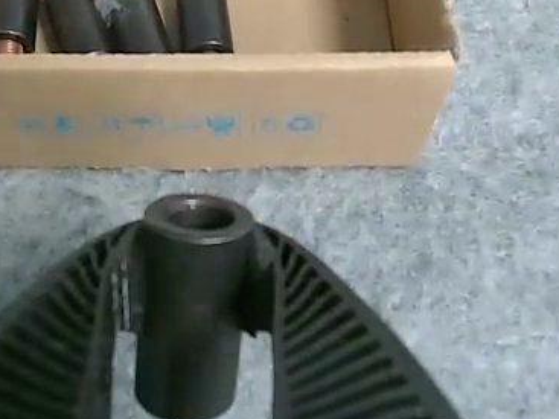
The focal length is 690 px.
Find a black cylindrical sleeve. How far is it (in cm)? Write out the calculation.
Pixel: (188, 329)
Opposite edges: (144, 308), (236, 309)
Size in pixels = sqrt((236 - 144)**2 + (309 - 308)**2) = 92 px
Real size ~ 1.6 cm
Distance from the camera = focal length * real size / size in pixels = 690 * 1.6 / 92 = 12.0 cm
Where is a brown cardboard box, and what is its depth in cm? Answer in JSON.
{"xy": [163, 111], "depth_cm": 18.8}
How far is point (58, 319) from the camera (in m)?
0.098
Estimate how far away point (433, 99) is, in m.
0.182
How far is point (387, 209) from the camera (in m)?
0.203
